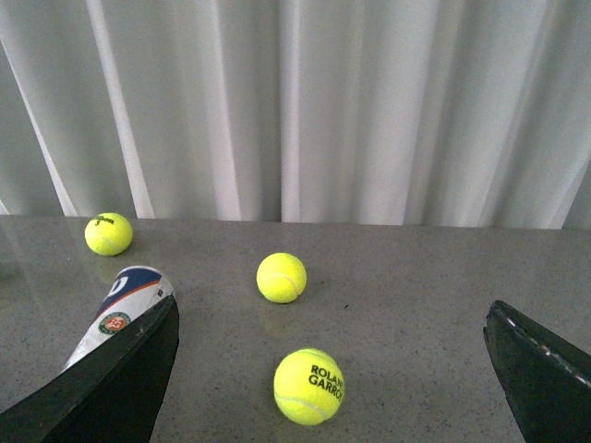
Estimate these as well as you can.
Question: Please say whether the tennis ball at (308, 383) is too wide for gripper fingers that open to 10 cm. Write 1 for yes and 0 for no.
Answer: 0

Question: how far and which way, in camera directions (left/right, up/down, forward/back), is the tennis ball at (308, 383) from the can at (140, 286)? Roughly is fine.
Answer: Right by 19 cm, down by 7 cm, back by 10 cm.

